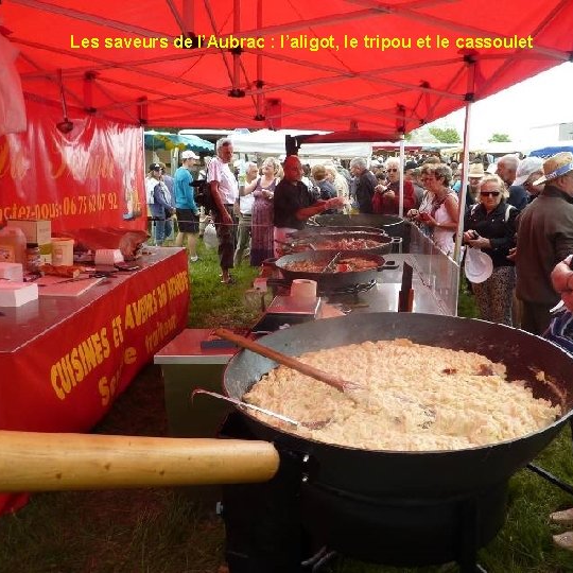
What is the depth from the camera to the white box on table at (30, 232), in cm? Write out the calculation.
Opposite edges: (7, 224), (51, 224)
Real size parallel to the image plane ~ 36.7 cm
Size in pixels = 51 - 7 = 44 px
Focal length ~ 510 px
Distance from the camera = focal length * real size / size in pixels = 510 * 36.7 / 44 = 425.4 cm
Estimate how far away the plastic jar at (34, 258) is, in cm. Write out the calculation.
Opposite edges: (33, 243), (33, 274)
Real size parallel to the image plane ~ 25.2 cm
Size in pixels = 274 - 243 = 31 px
Distance from the camera = focal length * real size / size in pixels = 510 * 25.2 / 31 = 414.6 cm
